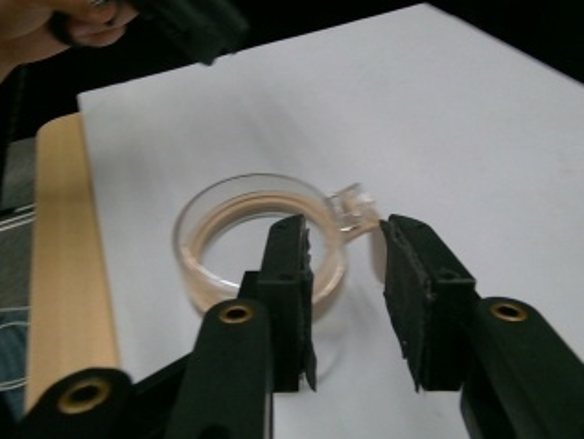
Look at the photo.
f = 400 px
Distance of pixel (207, 43) from the lens? Answer in a sentence.
Pixel (207, 43) sits about 22.9cm away.
Along the viewing direction, how far away is pixel (255, 117)? Answer in a sentence.
That's 42.3cm.
what depth is pixel (417, 318) at
Answer in a sentence.
Its depth is about 7.8cm.
Pixel (292, 312) and pixel (417, 318): distance? Tell me briefly.
Best guess: 2.5cm.
